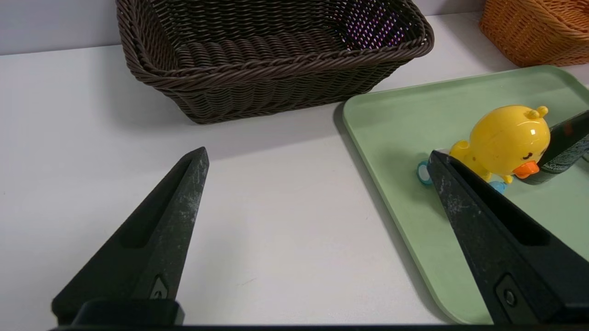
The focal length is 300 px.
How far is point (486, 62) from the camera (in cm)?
46.0
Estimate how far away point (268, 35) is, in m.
0.417
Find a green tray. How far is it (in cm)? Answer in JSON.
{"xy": [410, 121], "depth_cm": 37.2}
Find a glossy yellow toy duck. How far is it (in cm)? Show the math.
Location: (504, 150)
Edges: (457, 142), (547, 145)
Size in pixels = sqrt((547 - 457)^2 + (145 - 142)^2) = 90 px
Real size: about 7.3 cm
Distance = focal length * real size / size in pixels = 300 * 7.3 / 90 = 24.3 cm
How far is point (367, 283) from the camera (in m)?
0.264
